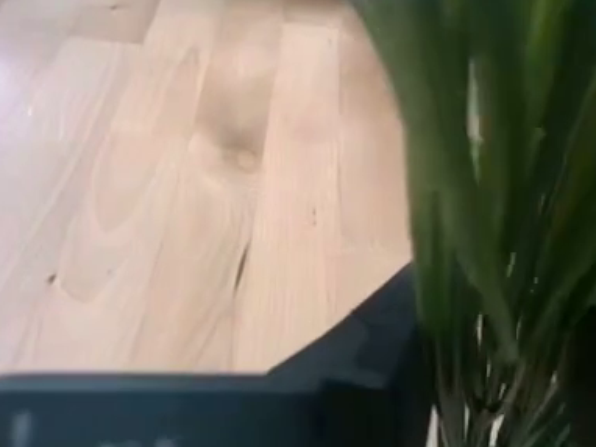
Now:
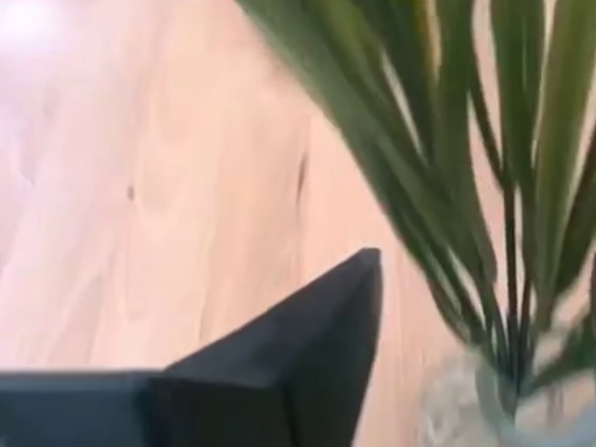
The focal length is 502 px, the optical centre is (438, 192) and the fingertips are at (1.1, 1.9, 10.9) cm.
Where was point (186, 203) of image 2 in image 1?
[113, 294]
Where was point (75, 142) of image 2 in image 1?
out of view
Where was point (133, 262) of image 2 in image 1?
[43, 357]
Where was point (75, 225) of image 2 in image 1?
out of view
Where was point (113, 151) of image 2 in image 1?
[39, 234]
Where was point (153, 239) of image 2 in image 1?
[71, 331]
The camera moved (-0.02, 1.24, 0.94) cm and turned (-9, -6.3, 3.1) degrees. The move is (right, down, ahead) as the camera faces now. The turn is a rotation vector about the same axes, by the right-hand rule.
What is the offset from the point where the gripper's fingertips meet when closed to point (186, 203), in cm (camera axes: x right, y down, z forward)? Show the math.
In image 1: (113, 294)
Lens distortion: small, but there's too little parallax to triangulate reliably
Depth by eye: about 26.1 cm
Right of the camera = (x - centre x) * depth / focal length = (186 - 438) * 26.1 / 502 = -13.1 cm
Down from the camera = (y - centre y) * depth / focal length = (203 - 192) * 26.1 / 502 = 0.6 cm
Offset = (right, down, depth) - fingertips = (-13.1, 0.6, 26.1) - (1.1, 1.9, 10.9) = (-14.2, -1.3, 15.2) cm
Would closing now pinch that exact spot? no
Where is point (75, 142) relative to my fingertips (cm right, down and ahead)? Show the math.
In image 1: out of view, so can't triangulate
Depth by eye: about 27.0 cm
Right of the camera: about -19.7 cm
Down from the camera: about -2.7 cm
Offset = (right, down, depth) - fingertips = (-19.7, -2.7, 27.0) - (1.1, 1.9, 10.9) = (-20.8, -4.6, 16.1) cm
Would closing now pinch that exact spot? no
